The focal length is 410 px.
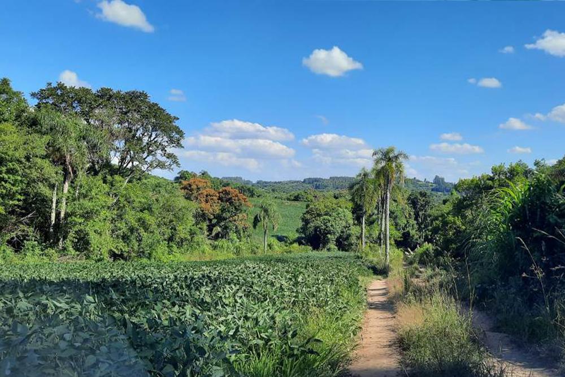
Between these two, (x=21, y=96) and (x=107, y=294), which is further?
(x=21, y=96)

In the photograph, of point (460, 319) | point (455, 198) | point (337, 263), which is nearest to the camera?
point (460, 319)

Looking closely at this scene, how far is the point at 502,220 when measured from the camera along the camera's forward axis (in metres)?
9.09

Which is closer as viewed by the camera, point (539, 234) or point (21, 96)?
point (539, 234)

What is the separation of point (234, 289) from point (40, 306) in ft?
7.79

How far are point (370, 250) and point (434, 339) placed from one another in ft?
146

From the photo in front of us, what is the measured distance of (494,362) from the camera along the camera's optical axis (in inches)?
207

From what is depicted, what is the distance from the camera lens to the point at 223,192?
55.4 m

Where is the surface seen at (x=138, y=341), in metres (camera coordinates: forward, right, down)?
(2.57, -0.91, 0.97)

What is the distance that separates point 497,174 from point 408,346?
25890 millimetres

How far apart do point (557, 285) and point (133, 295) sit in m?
6.69

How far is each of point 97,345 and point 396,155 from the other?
3532 centimetres

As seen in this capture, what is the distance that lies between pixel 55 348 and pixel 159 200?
34.0m

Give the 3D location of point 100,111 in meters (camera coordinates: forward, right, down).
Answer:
(33.06, -14.75, -6.24)

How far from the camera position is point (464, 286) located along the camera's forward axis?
9.99m

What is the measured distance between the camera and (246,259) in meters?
33.7

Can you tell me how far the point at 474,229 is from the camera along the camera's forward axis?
439 inches

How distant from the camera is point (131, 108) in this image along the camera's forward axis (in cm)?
3512

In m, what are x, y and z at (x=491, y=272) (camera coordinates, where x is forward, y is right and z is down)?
(8.99, 4.61, 1.85)

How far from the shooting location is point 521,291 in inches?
298

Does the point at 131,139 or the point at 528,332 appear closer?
the point at 528,332

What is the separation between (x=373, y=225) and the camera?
67.3 meters

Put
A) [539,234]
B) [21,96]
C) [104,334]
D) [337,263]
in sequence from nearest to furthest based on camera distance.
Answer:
1. [104,334]
2. [539,234]
3. [337,263]
4. [21,96]
